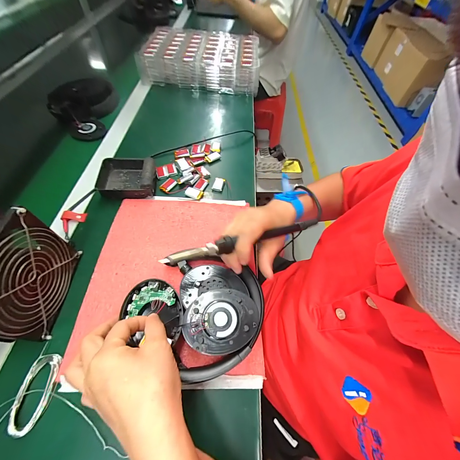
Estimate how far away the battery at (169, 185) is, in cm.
41.1
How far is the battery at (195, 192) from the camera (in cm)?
40.1
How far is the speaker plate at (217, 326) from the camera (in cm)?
24.8
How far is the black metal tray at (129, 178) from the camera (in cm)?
39.6
